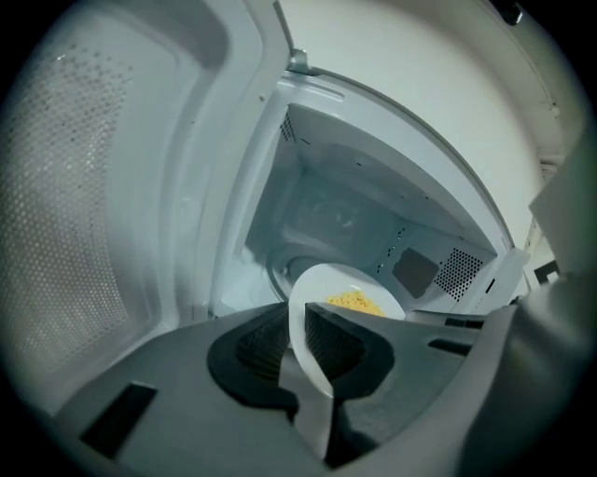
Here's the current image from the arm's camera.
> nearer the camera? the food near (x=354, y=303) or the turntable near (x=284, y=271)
the food
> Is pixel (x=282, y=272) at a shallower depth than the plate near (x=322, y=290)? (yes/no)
no
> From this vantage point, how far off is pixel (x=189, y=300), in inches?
about 3.3 in
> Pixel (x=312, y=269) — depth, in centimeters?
about 14.3 cm
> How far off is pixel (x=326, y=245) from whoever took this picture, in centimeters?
about 38.0 cm
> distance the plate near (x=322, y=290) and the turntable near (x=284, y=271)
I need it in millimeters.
about 95 mm
